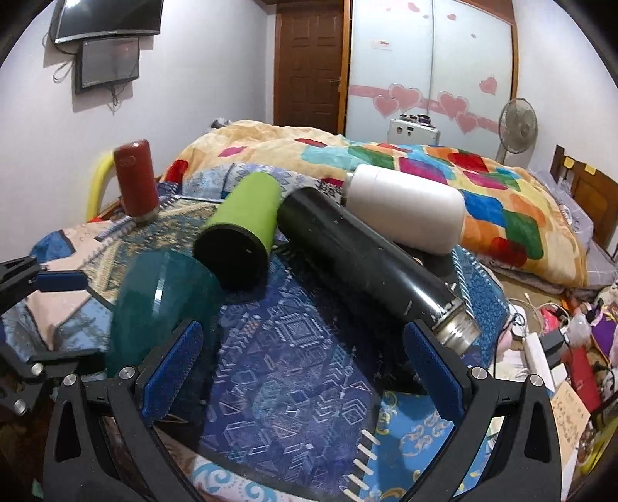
I need to know: is the point at (189, 206) over 20 inches from the camera? Reply YES or NO.
Answer: NO
depth from camera for the point at (243, 442)
Answer: 4.0 inches
Range to the point at (408, 219)?
Answer: 8.9 inches
depth of the point at (163, 411)
Answer: 2.4 inches
Is the point at (384, 223) more distant from the camera than 5.7 inches? Reply YES or NO.
Answer: YES
